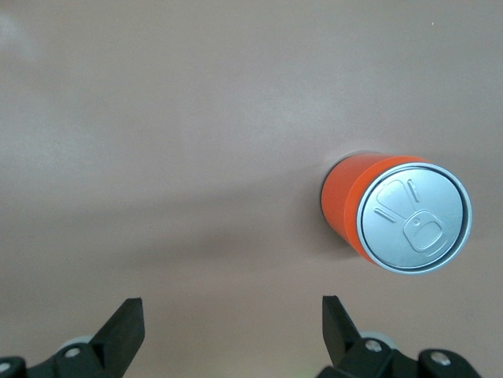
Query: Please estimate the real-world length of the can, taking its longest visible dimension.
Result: 25.2 cm
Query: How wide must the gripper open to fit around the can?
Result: 16.3 cm
